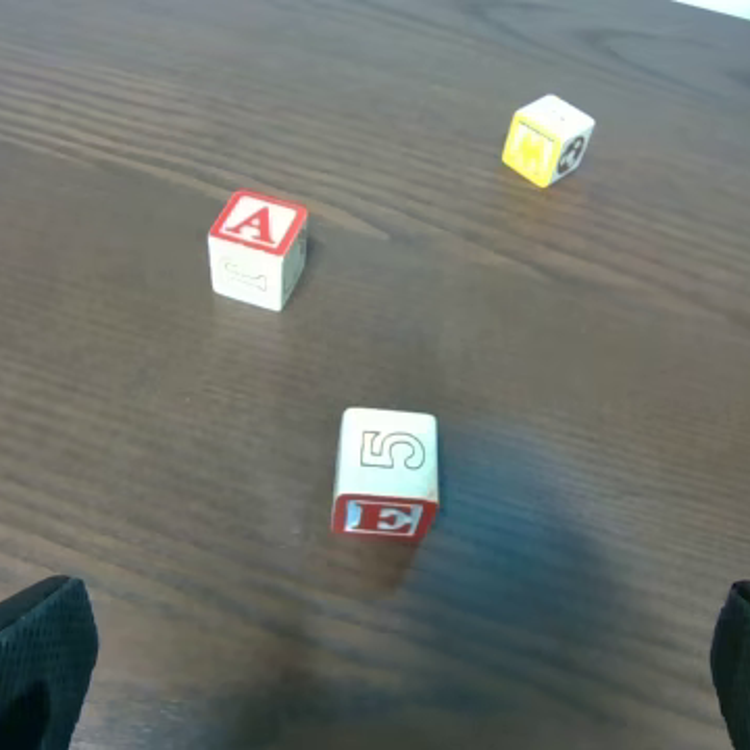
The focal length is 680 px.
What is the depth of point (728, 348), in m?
0.30
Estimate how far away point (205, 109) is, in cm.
34.5
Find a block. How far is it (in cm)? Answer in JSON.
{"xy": [257, 248], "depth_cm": 24.7}
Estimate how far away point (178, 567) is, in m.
0.21
